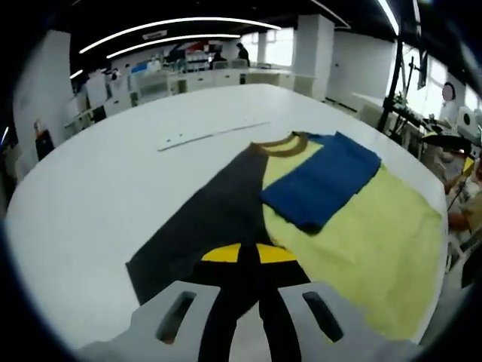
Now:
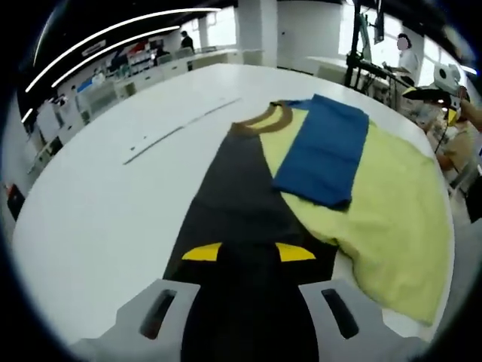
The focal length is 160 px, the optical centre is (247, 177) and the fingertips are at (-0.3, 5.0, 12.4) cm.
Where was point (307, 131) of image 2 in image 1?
[313, 162]
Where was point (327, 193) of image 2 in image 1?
[301, 215]
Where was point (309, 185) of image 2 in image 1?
[289, 205]
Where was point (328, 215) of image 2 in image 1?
[293, 232]
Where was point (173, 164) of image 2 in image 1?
[195, 161]
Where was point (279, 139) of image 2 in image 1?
[283, 163]
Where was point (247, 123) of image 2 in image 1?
[264, 145]
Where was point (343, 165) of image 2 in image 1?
[332, 198]
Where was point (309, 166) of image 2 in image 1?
[297, 190]
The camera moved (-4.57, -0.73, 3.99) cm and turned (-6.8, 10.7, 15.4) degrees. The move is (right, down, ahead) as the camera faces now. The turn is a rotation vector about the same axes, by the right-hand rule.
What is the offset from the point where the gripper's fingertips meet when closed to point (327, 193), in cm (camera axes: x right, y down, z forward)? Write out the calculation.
Same point in image 1: (301, 215)
Lens distortion: small
Without the rotation = (301, 215) rotated by (6.8, -10.7, -15.4) degrees = (274, 184)
Shift in x = 274 - 327 = -53 px
Pixels from centre = 274 - 247 = 27 px
Depth = (focal length · move right - pixels from centre · move ahead) / shift = (160 · (-4.57) - 27 · 3.99) / (-53) = (-731.2 - 107.73) / (-53) = -838.93 / (-53) = 15.8 cm
Right of the camera ≈ 8.6 cm
Down from the camera ≈ 1.8 cm
Offset = (right, down, depth) - fingertips = (8.6, 1.8, 15.8) - (-0.3, 5.0, 12.4) = (8.9, -3.2, 3.4) cm
If I closed now, would that point be between the fingertips? no
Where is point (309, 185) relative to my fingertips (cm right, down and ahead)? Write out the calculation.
Same point in image 1: (289, 205)
Lens distortion: small
Without the rotation = (289, 205) rotated by (6.8, -10.7, -15.4) degrees = (261, 178)
Shift in x = 261 - 309 = -48 px
Pixels from centre = 261 - 247 = 14 px
Depth = (focal length · move right - pixels from centre · move ahead) / shift = (160 · (-4.57) - 14 · 3.99) / (-48) = (-731.2 - 55.86) / (-48) = -787.06 / (-48) = 16.4 cm
Right of the camera ≈ 6.7 cm
Down from the camera ≈ 0.9 cm
Offset = (right, down, depth) - fingertips = (6.7, 0.9, 16.4) - (-0.3, 5.0, 12.4) = (7.0, -4.1, 4.0) cm
If I closed now, would that point be between the fingertips? no
